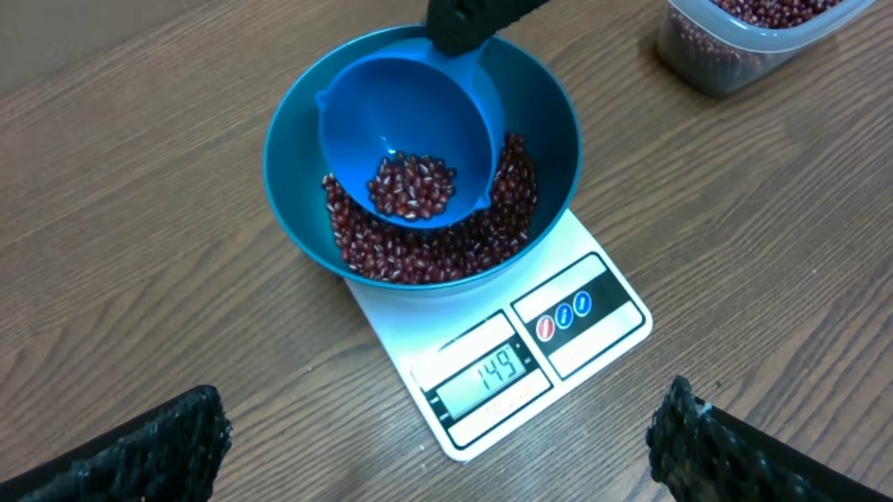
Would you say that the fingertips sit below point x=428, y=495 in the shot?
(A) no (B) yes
A
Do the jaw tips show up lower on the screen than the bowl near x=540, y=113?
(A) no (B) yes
B
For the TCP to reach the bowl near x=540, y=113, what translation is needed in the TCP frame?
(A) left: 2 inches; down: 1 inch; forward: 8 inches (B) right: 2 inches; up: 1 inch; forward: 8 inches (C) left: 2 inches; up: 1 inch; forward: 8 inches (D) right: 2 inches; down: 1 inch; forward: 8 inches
B
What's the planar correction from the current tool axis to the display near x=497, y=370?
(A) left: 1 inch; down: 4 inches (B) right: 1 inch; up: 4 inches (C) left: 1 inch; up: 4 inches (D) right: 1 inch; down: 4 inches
D
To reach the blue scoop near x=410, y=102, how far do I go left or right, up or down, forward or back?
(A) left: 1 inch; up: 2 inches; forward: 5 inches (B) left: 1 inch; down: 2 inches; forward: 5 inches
A
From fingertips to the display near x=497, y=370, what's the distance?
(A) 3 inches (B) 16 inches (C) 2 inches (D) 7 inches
D
